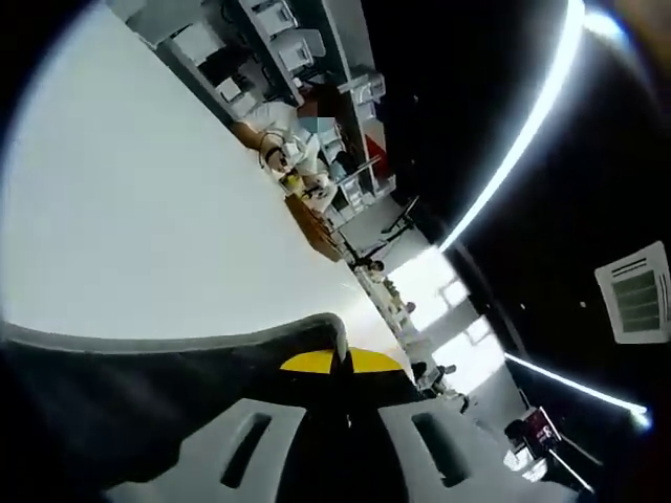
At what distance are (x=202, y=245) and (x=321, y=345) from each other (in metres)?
0.17

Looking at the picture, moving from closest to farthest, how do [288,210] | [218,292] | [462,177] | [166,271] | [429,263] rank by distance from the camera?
[166,271] → [218,292] → [288,210] → [462,177] → [429,263]

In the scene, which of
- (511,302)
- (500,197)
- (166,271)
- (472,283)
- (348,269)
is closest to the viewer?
(166,271)

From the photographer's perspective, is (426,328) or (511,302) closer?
(511,302)

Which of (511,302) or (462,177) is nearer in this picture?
(462,177)

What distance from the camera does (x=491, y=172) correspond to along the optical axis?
7.355 feet

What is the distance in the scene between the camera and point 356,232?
5.56 metres

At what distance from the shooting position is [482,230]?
11.180ft

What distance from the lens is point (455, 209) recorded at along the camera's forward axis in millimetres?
3678

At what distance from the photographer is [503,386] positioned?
13.883 feet

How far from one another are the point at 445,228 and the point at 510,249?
1.77 m

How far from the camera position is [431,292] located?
5293mm

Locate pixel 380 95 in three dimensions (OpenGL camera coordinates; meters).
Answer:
(0.498, 1.876, -2.168)

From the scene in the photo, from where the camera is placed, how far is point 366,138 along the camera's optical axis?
3710 mm

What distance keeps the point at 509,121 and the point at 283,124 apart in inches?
84.82

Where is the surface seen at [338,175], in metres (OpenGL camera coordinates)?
(-0.006, 0.650, -1.828)

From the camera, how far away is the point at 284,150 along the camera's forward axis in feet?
2.85

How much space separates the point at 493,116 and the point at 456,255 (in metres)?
3.98

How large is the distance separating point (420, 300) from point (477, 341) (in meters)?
2.07

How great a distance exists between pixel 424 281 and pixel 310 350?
18.910 ft

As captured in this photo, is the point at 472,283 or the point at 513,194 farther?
the point at 472,283

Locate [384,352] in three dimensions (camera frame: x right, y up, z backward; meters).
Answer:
(0.163, -0.363, -0.727)

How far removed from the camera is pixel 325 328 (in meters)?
0.12
